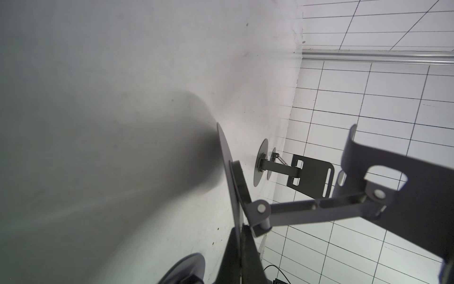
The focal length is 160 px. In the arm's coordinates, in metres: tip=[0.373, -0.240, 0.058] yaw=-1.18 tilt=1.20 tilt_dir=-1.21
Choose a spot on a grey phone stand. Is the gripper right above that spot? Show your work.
Grey phone stand: pixel (294, 211)
Going straight down, the gripper lands at: (183, 212)
Offset right in the picture ≈ 0.014 m
Offset up in the picture ≈ 0.015 m
Picture right, in the arm's axes = (cos(yaw), sin(yaw)) = (cos(-1.18), sin(-1.18)) = (0.381, -0.925)
Picture up, in the arm's axes = (-sin(yaw), cos(yaw)) = (0.925, 0.381)
Move = offset right × picture right + offset up × picture up = 0.014 × (0.381, -0.925) + 0.015 × (0.925, 0.381) = (0.019, -0.007) m
Target = tip + move = (0.373, -0.240) + (0.019, -0.007) = (0.392, -0.247) m
Distance to move = √(0.019² + (-0.007)²) = 0.02025 m
Lined up (within 0.02 m)? 0.02025 ≥ 0.02, so no
